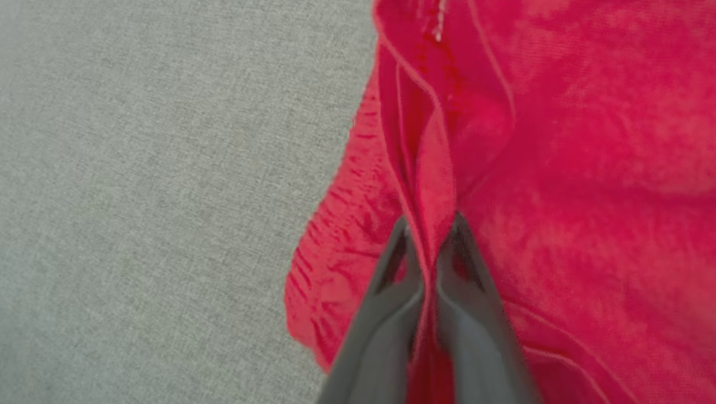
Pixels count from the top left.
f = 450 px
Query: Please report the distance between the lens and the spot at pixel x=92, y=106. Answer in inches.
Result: 10.5 in
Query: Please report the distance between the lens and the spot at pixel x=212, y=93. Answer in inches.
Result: 8.8 in
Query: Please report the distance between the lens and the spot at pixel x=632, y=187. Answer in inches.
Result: 4.8 in
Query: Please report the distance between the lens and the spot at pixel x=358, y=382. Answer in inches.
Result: 2.6 in
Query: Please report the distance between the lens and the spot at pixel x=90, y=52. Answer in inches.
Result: 11.2 in
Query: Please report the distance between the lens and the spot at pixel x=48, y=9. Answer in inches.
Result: 13.0 in
